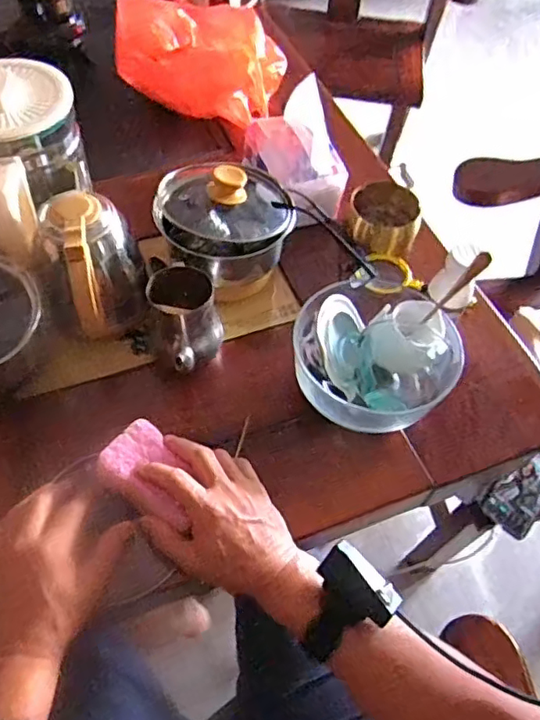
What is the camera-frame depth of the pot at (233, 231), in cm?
69.3
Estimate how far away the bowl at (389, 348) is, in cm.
63.3
